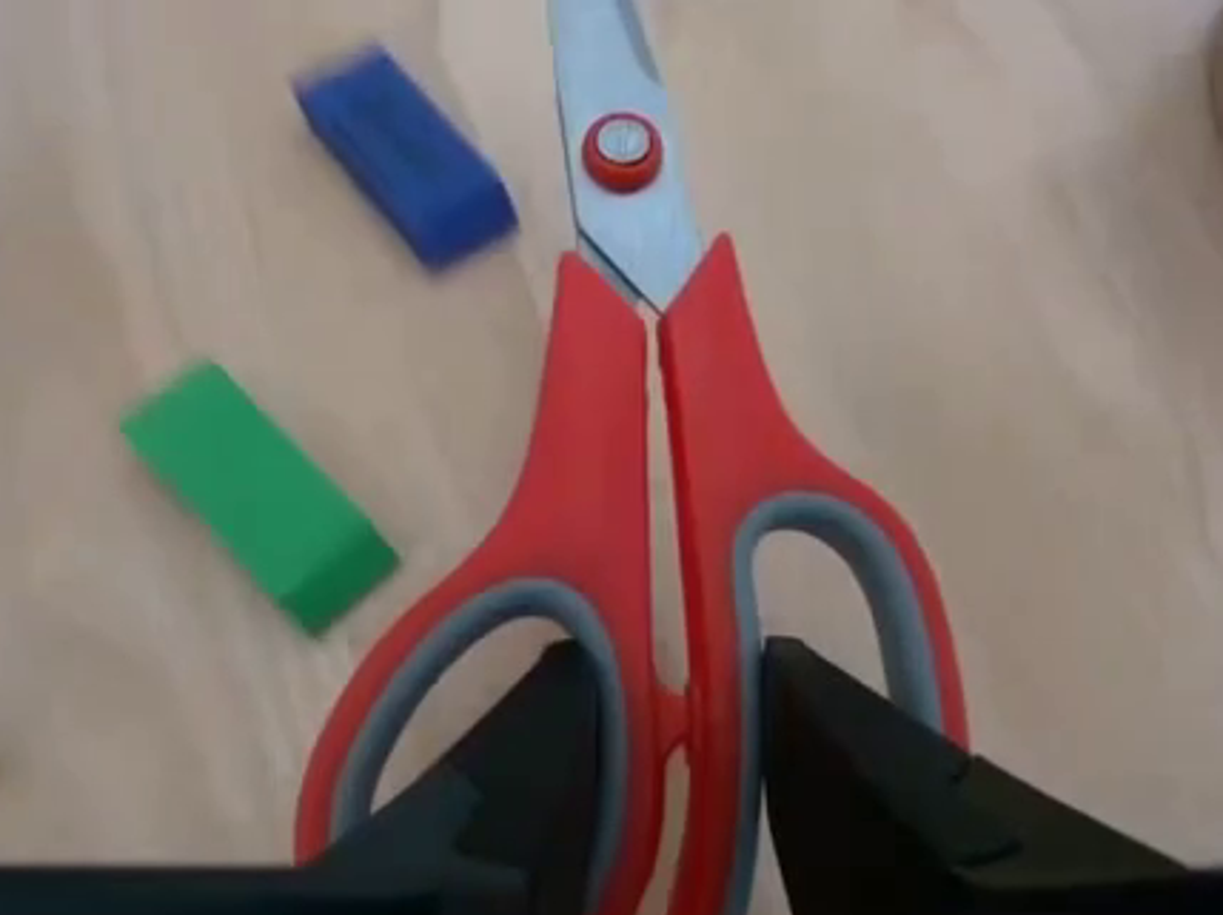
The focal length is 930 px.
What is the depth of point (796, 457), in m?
0.110
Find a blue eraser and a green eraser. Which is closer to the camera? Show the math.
Blue eraser: pixel (406, 158), depth ≈ 17.4 cm
Green eraser: pixel (257, 491), depth ≈ 14.6 cm
Comparison: 14.6 < 17.4
Answer: green eraser
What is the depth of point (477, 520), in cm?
15.4
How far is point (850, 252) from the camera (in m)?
0.182
